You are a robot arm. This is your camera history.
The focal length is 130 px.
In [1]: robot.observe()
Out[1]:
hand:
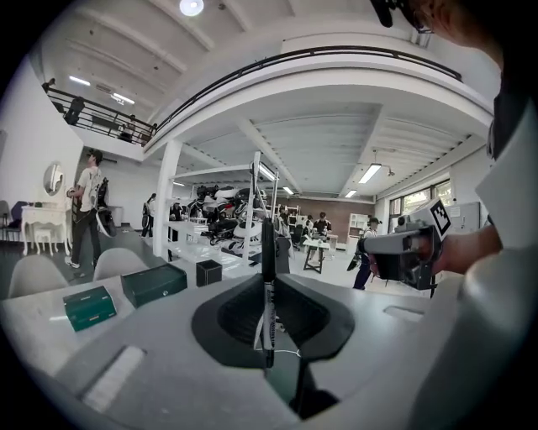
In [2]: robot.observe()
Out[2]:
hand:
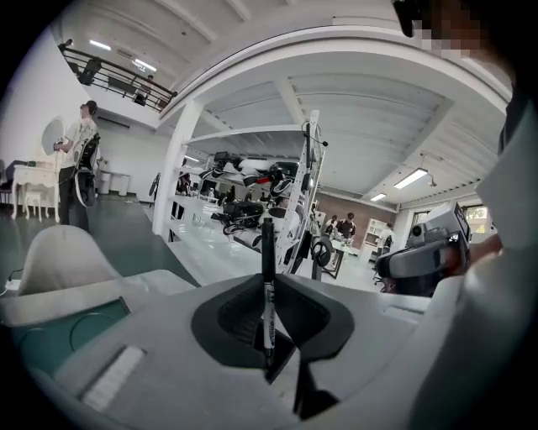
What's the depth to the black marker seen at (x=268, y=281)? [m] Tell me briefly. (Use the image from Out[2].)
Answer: The camera is 0.10 m from the black marker seen at (x=268, y=281).
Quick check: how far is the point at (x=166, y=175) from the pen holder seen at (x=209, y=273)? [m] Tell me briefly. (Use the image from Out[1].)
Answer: Somewhere around 2.58 m.
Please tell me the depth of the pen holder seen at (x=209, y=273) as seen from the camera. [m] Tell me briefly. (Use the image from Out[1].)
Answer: It's roughly 0.50 m from the lens.
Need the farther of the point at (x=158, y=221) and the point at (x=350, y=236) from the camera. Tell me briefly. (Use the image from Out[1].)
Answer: The point at (x=350, y=236).
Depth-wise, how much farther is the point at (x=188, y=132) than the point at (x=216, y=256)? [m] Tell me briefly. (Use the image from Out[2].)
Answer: Looks like 0.52 m.
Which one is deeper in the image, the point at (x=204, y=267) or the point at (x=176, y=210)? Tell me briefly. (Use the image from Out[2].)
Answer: the point at (x=176, y=210)
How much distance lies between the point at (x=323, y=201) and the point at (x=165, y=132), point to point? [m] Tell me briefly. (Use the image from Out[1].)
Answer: They're about 5.90 m apart.
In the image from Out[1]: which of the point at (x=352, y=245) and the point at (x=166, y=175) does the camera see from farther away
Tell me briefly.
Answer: The point at (x=352, y=245) is further.
